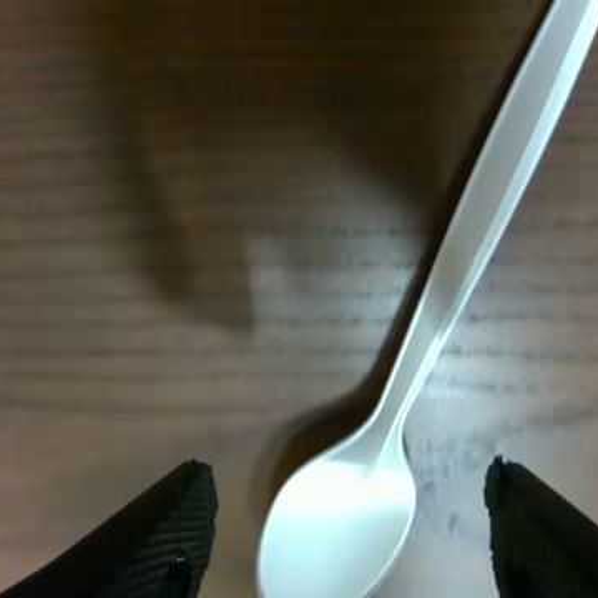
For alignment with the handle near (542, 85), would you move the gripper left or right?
Right.

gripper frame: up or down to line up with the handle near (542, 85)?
Up.

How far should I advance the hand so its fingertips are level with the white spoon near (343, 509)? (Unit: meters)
About 0.03 m.

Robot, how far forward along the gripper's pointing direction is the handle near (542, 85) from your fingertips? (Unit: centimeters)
About 3 cm.

